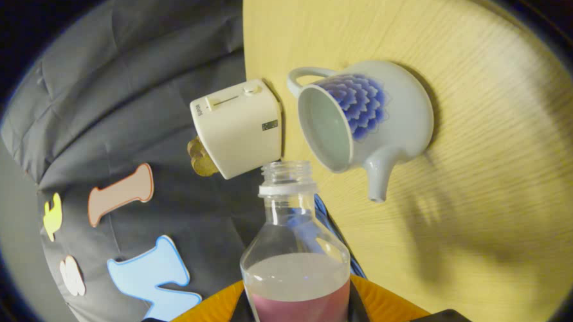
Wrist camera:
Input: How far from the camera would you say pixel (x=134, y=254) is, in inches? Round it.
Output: The range from the camera to pixel (x=134, y=254) is 16 in.
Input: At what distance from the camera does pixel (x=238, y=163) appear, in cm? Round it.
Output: From the lens, pixel (x=238, y=163) is about 43 cm away.
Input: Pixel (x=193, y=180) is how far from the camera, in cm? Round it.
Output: Pixel (x=193, y=180) appears at a camera distance of 51 cm.
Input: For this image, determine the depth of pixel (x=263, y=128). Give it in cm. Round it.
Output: From the lens, pixel (x=263, y=128) is about 38 cm away.
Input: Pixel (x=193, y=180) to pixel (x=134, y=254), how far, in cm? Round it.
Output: Taking depth into account, pixel (x=193, y=180) and pixel (x=134, y=254) are 31 cm apart.
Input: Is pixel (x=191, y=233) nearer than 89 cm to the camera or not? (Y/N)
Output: Y
